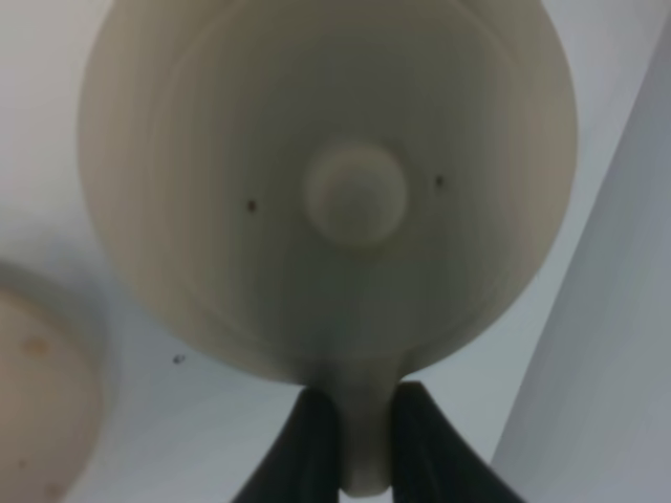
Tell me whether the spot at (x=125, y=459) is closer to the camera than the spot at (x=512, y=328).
yes

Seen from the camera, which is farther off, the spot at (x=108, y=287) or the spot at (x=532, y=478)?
the spot at (x=532, y=478)

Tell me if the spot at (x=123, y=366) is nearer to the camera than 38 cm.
yes

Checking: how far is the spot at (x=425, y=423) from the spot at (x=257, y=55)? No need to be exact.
approx. 8 cm

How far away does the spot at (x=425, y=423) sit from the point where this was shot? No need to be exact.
approx. 10 cm

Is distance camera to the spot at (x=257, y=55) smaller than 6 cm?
no

